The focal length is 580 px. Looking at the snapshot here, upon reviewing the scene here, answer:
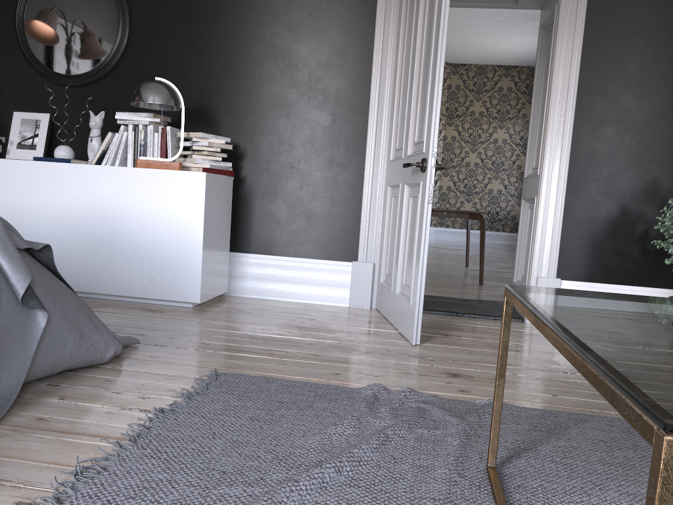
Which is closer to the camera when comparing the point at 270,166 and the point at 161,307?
the point at 161,307

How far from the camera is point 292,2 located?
4.14m

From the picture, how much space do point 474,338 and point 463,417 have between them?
146 cm

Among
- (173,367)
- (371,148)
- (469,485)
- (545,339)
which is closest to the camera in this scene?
(469,485)

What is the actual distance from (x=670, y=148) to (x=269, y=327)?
114 inches

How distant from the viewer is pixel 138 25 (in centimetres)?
431

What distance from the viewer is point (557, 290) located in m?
1.58

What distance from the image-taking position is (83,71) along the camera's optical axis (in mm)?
4369

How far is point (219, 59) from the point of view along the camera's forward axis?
4.25 meters

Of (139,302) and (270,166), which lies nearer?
(139,302)

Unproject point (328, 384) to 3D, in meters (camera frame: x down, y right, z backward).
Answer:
(0.51, -0.03, -2.45)

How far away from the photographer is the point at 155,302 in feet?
12.7

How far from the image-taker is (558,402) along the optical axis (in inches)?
95.5

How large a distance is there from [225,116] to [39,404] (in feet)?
9.09

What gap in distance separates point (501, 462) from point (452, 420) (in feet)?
1.04

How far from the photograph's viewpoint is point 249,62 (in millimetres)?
4223

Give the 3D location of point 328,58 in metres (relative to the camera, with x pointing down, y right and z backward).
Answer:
(-1.46, -0.06, -4.15)

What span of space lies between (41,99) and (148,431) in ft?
11.8

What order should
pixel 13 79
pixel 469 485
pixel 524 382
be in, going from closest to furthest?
pixel 469 485 → pixel 524 382 → pixel 13 79

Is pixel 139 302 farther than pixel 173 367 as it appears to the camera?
Yes

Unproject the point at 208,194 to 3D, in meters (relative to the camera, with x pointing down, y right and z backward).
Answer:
(-0.45, -0.82, -3.75)

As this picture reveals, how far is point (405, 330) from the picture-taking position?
339 centimetres

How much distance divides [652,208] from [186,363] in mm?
3223
